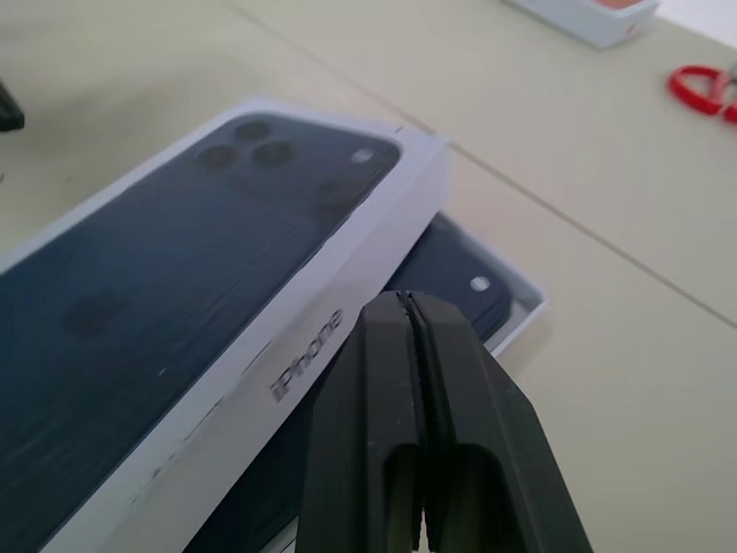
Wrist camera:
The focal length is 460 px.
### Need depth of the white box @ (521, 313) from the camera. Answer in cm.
17.7 cm

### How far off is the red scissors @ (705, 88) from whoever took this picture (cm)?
34.7 cm

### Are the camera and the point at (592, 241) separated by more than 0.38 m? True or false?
false

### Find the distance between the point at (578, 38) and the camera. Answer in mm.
370 mm

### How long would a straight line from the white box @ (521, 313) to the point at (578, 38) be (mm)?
308 mm

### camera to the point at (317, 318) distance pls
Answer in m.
0.125 m

